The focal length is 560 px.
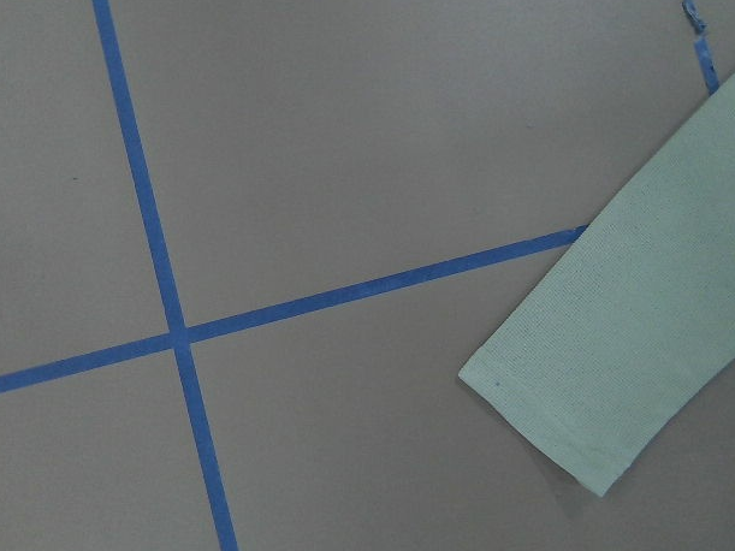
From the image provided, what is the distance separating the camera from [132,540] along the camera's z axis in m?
0.338

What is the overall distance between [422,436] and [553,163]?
20.5cm

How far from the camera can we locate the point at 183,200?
361mm

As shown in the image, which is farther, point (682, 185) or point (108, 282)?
point (682, 185)

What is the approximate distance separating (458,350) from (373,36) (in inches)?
8.67

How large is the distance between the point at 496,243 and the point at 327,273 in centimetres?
11.5

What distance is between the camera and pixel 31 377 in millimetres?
342

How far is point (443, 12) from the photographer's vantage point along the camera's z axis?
0.388 meters

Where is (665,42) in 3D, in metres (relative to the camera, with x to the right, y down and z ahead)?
(0.215, -0.168, 0.401)

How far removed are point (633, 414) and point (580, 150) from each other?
0.597 feet

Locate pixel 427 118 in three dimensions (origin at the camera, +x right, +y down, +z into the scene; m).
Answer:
(0.041, -0.107, 0.380)

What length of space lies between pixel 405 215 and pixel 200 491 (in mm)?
217

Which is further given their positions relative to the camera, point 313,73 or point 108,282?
point 313,73

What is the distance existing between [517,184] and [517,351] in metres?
0.113

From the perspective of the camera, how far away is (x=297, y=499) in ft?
1.144

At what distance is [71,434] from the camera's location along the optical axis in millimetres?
341

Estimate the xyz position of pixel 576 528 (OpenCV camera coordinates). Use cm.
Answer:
(13.6, 16.5, 36.2)

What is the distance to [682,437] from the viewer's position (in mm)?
374

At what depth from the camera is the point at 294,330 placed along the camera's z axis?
1.177 ft

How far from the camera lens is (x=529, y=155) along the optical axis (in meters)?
0.384
